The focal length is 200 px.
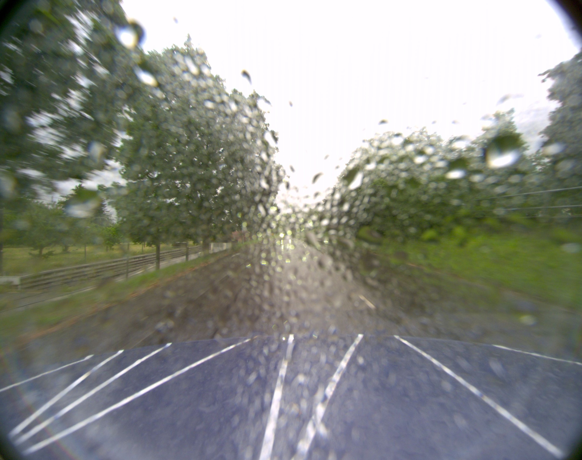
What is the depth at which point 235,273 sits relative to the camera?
7558mm

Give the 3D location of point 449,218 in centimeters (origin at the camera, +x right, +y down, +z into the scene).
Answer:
(742, -64, 962)

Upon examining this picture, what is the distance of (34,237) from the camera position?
22822mm

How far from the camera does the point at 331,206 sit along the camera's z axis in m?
21.4

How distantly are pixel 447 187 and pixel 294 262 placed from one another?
8169mm

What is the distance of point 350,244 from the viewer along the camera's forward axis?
17.7 m

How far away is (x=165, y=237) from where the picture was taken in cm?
1164

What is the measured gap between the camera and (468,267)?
6.76 meters

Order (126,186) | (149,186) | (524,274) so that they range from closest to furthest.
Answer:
1. (524,274)
2. (126,186)
3. (149,186)

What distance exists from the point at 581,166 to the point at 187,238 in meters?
22.6

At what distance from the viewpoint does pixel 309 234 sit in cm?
4842

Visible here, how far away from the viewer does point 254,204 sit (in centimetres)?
1268

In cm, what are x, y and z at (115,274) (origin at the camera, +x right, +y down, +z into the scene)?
(-1883, 450, 2181)

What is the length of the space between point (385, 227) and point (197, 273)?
11954mm

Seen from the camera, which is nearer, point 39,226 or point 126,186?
point 126,186

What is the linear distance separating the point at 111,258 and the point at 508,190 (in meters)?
46.6

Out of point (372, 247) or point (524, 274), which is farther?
point (372, 247)

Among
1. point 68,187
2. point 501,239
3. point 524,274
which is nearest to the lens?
point 68,187

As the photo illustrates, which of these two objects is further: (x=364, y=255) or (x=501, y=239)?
(x=364, y=255)

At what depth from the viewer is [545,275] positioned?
16.3ft

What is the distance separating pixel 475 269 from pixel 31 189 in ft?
36.8

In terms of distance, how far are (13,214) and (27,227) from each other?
2951 centimetres

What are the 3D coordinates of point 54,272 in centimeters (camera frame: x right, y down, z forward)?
(-2319, 392, 1998)
